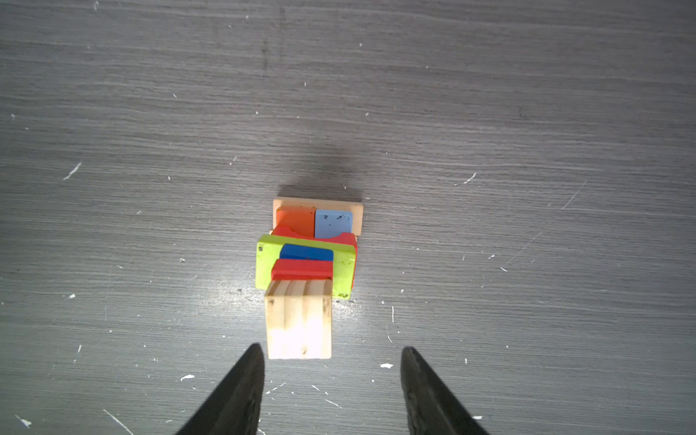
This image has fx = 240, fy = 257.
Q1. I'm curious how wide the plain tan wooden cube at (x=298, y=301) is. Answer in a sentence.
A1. From the image, the width of the plain tan wooden cube at (x=298, y=301) is estimated at 1.2 in.

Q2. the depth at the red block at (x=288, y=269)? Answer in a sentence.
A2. The red block at (x=288, y=269) appears at a camera distance of 4.9 in.

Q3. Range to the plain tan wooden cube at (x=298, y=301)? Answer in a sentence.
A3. The distance from the camera to the plain tan wooden cube at (x=298, y=301) is 4.4 in.

